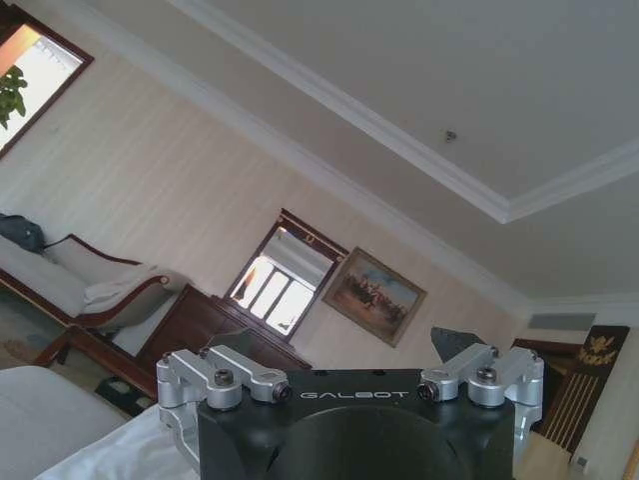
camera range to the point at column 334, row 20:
2235 millimetres
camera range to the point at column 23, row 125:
3548 millimetres
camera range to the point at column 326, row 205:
3774 millimetres
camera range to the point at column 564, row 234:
2604 millimetres
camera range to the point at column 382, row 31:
2113 millimetres
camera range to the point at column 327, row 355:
3526 millimetres
